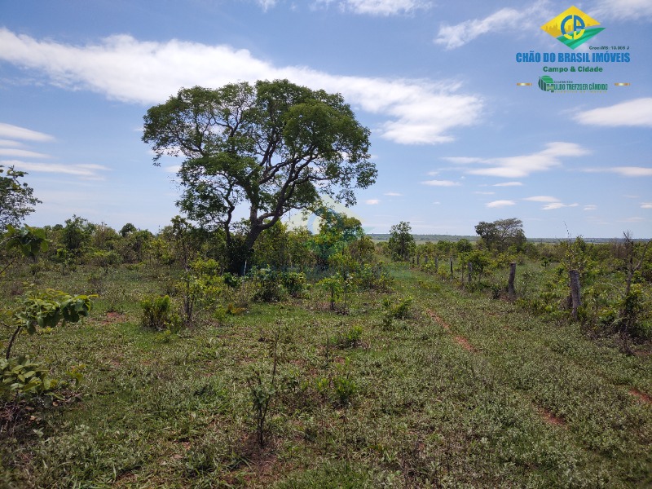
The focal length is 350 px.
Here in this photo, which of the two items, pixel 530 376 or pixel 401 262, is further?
pixel 401 262

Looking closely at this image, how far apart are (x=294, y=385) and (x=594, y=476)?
13.6ft

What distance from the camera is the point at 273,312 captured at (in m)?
12.3

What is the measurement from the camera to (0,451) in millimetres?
3783

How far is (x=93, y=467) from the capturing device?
3934 millimetres

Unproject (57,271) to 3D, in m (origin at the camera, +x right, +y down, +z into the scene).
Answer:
(-15.21, 1.55, 19.55)

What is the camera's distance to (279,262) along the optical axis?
2014cm

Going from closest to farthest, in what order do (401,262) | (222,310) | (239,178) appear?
(222,310), (239,178), (401,262)

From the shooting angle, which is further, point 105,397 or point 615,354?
point 615,354

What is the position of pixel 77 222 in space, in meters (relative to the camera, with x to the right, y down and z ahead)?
(-17.80, -1.54, 24.67)

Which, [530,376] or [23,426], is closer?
[23,426]

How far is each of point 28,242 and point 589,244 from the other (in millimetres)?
28405

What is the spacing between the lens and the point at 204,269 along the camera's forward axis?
13016 millimetres

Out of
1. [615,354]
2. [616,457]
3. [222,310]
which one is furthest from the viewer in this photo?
[222,310]

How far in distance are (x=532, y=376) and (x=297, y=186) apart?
1963 centimetres

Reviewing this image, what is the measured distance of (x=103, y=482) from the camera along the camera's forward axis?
375 centimetres

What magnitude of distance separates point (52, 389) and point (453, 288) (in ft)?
56.8

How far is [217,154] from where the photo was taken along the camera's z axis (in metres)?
20.1

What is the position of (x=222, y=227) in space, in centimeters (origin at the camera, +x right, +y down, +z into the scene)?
(-669, -108, 2223)

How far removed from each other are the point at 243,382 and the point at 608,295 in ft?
49.1

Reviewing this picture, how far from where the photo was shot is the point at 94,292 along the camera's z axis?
13.5 metres

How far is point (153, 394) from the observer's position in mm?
5684

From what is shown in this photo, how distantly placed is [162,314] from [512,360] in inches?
356
